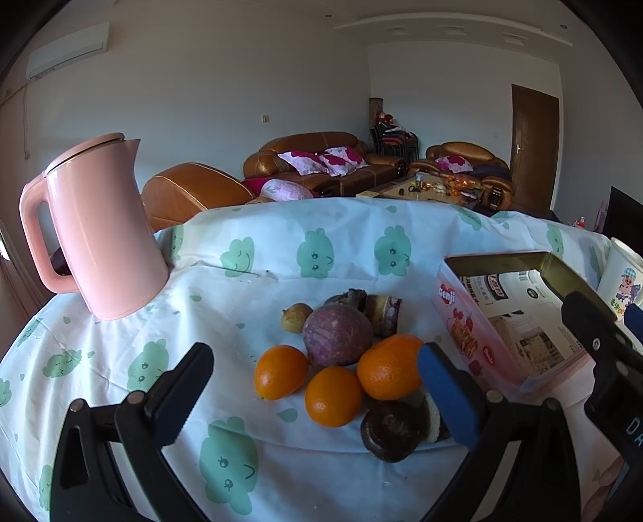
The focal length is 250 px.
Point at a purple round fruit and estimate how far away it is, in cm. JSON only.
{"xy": [338, 332], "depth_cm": 15.5}
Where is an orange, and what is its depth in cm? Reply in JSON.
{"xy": [387, 368], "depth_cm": 12.9}
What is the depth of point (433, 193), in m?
1.66
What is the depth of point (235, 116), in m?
2.10
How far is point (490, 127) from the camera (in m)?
2.69
